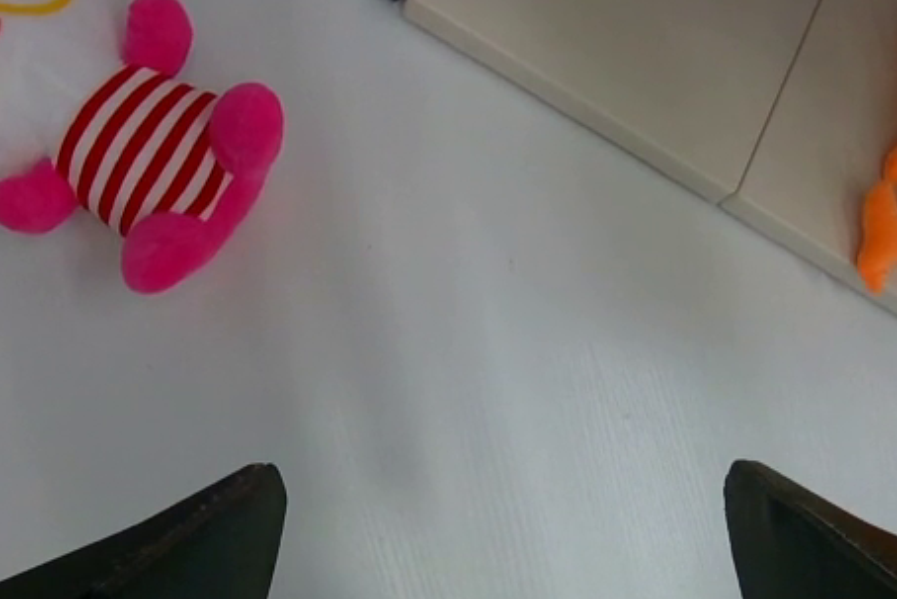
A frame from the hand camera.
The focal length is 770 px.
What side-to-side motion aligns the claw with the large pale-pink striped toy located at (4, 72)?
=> From here, 22.3 centimeters to the left.
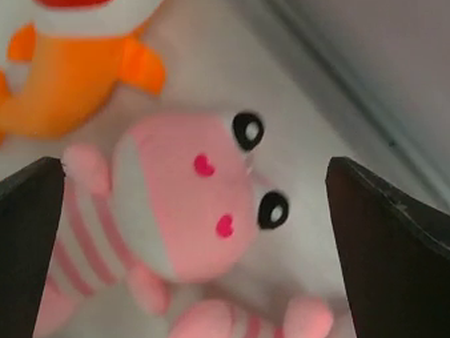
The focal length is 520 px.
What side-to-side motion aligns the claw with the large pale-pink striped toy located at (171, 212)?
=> From here, 1.8 centimeters to the left.
